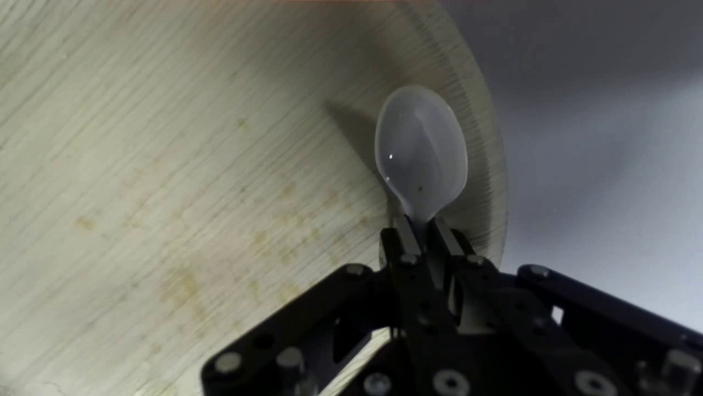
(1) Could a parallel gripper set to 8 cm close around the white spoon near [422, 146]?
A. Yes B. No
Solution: A
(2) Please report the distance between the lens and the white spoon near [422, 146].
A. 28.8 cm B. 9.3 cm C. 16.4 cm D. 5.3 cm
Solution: C
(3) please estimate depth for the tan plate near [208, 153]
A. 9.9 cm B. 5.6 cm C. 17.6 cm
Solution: C
